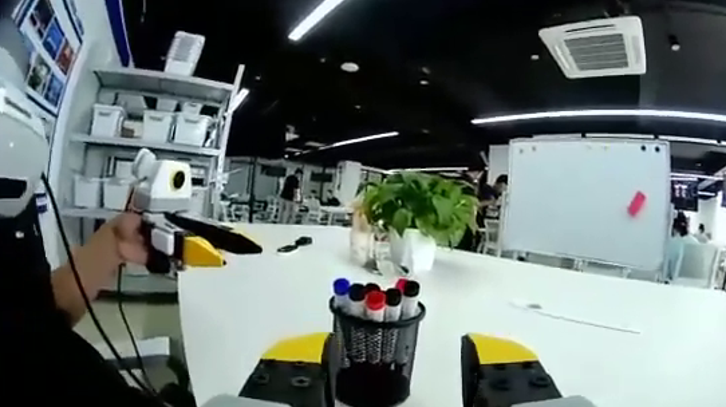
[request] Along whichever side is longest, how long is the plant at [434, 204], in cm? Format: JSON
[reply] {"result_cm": 35.5}
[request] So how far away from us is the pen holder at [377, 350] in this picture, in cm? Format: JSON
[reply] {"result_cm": 21.4}
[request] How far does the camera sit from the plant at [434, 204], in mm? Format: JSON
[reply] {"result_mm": 744}
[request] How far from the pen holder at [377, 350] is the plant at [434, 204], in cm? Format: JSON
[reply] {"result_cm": 56.2}
